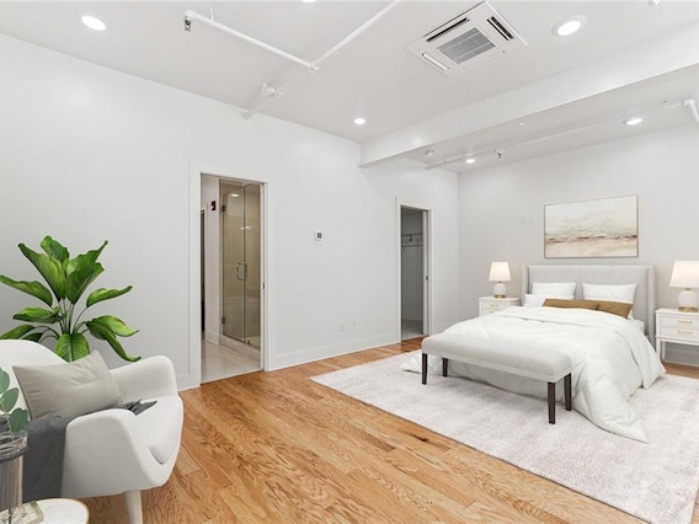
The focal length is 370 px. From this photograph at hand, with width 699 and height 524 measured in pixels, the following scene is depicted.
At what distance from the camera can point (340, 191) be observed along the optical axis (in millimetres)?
4830

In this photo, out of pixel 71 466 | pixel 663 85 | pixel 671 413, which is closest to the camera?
pixel 71 466

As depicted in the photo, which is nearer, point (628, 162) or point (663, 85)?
point (663, 85)

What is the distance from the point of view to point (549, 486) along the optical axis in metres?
2.00

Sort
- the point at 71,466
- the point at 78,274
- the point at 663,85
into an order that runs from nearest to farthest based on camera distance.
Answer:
1. the point at 71,466
2. the point at 78,274
3. the point at 663,85

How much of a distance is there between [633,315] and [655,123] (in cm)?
228

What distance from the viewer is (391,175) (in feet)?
18.1

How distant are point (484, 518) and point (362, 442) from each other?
904 millimetres

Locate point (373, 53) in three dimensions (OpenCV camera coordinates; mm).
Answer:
(185, -1646, 2900)

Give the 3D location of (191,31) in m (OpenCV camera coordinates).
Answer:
(-1.14, -1.66, 2.61)

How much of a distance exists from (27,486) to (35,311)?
4.23 feet

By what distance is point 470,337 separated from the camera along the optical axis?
3.37m

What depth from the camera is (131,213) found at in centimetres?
319

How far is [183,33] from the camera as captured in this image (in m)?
2.64

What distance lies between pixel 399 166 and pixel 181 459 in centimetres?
466

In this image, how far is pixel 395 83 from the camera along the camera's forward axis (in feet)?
11.1

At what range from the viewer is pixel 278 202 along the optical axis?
13.8ft

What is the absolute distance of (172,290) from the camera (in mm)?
3420

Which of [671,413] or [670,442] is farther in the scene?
[671,413]

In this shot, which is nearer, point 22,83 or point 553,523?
point 553,523

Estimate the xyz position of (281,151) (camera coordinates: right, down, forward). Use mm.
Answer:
(-801, -1283, 4246)

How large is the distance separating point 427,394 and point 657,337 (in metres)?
2.92

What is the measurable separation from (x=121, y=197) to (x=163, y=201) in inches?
13.5
